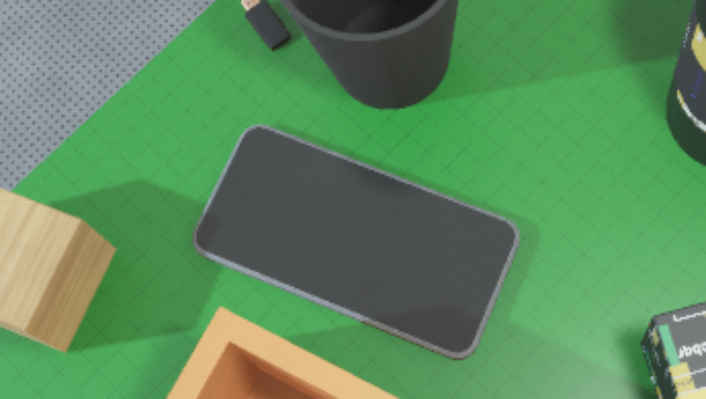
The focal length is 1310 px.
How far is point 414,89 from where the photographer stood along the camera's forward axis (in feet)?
1.96

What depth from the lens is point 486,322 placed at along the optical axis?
582mm

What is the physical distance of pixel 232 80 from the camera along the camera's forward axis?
63.9cm

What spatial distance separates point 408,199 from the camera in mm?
602

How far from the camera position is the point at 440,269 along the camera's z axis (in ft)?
1.94

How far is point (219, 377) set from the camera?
536 mm
